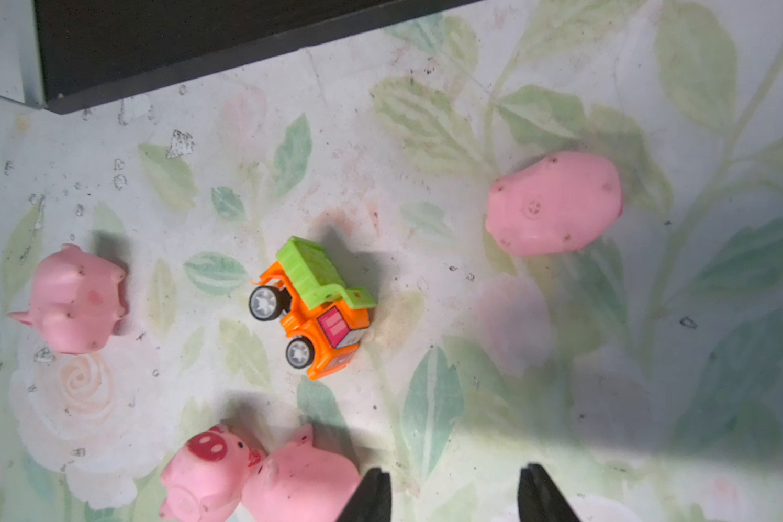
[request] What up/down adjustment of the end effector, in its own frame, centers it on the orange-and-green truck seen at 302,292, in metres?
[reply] It's 0.022 metres up in the gripper's frame.
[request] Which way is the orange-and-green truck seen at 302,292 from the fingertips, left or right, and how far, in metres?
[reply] My estimate is 0.056 metres left.
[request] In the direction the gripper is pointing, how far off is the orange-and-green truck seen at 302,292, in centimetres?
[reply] That'd be 5.7 centimetres.
